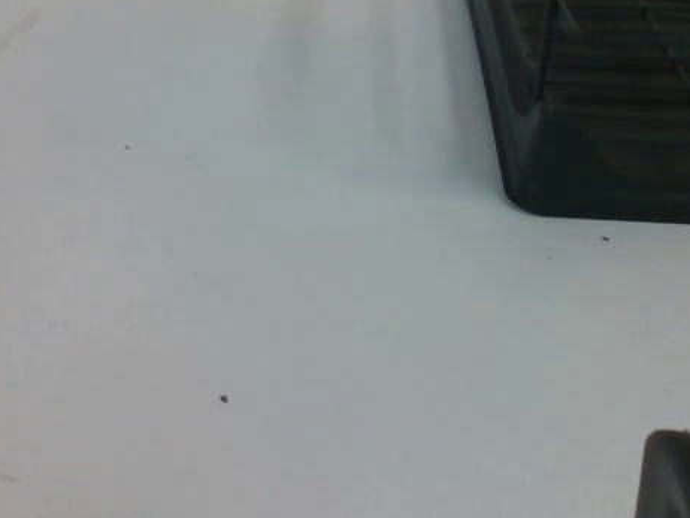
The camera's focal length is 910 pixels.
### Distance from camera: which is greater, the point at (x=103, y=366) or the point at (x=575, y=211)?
point at (x=575, y=211)

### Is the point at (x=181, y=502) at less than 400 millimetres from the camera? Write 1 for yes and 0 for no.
1

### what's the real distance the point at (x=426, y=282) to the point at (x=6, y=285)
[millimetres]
156

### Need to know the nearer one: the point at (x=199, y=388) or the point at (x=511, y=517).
point at (x=511, y=517)

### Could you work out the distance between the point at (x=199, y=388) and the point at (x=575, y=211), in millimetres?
168

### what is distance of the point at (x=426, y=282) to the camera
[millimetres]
339

